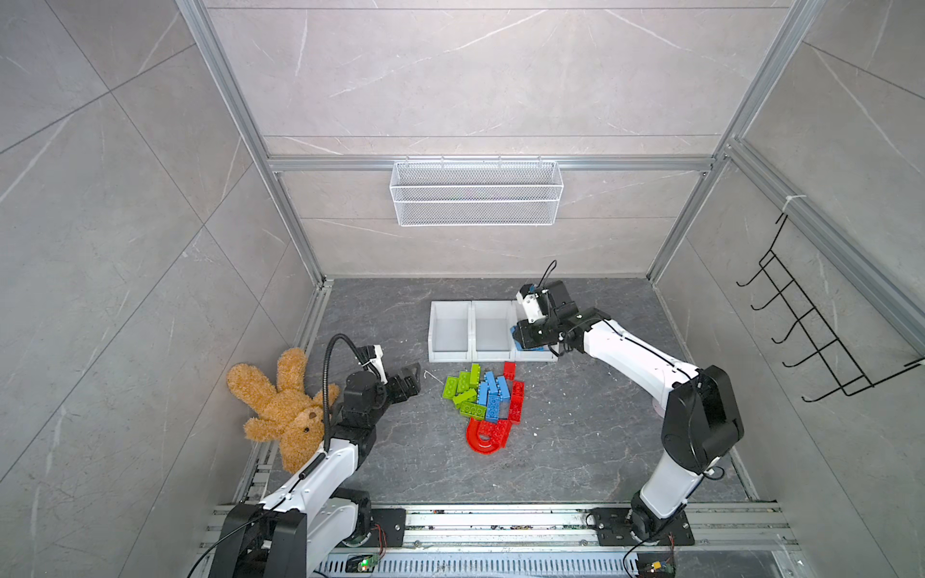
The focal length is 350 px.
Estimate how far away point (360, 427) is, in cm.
67.4
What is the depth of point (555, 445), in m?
0.865
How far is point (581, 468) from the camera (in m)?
0.831
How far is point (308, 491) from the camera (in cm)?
48.3
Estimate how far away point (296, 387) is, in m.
0.900
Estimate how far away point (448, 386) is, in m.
0.961
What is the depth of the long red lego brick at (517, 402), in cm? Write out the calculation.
True size ≈ 11.7 cm
Endpoints: (515, 425), (519, 380)
Size in pixels = √((519 − 515)² + (425 − 380)²) = 45 px
Distance = focal length × true size ÷ size in pixels = 350 × 11.7 ÷ 45 = 91.0 cm
